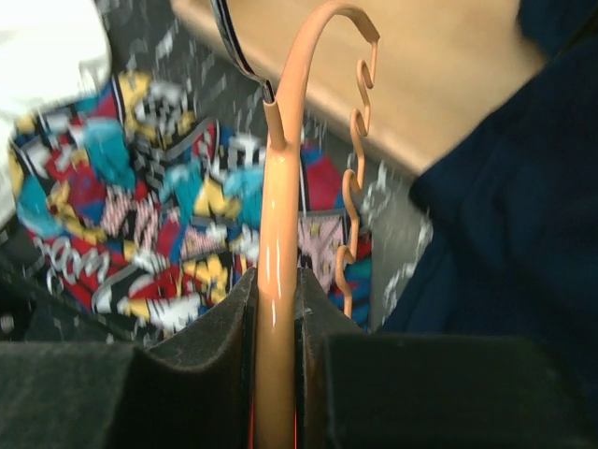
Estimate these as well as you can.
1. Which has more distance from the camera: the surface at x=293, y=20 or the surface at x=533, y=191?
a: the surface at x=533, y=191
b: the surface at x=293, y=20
b
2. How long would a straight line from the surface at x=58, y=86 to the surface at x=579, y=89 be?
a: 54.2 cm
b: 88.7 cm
a
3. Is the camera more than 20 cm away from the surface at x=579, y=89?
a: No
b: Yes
b
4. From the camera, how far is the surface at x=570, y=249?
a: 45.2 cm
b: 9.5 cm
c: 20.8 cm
c
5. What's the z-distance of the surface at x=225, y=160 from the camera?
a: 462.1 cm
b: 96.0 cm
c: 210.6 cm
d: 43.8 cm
d
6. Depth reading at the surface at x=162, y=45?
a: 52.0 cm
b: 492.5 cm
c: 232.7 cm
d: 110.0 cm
a
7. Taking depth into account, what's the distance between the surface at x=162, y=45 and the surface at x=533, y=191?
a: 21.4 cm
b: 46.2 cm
b
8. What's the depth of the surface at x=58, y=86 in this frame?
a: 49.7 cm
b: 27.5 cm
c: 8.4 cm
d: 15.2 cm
a
